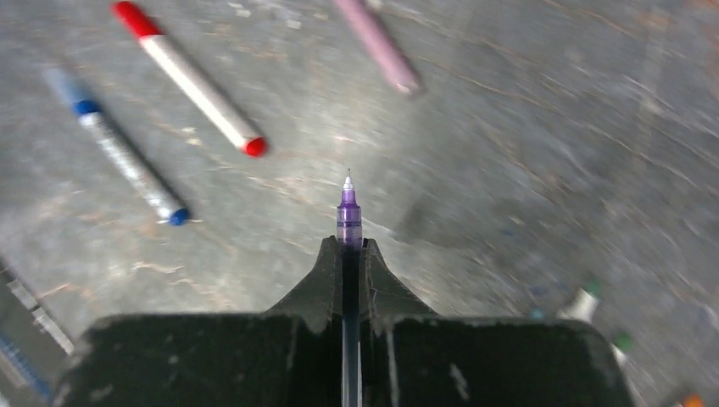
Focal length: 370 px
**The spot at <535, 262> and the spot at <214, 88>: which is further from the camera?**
The spot at <214, 88>.

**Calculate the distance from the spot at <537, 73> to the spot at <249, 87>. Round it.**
6 in.

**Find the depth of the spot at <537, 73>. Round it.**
6 in.

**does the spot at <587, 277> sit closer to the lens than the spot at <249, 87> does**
Yes.

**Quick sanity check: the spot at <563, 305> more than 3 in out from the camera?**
Yes.

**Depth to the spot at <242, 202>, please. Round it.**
9 in.

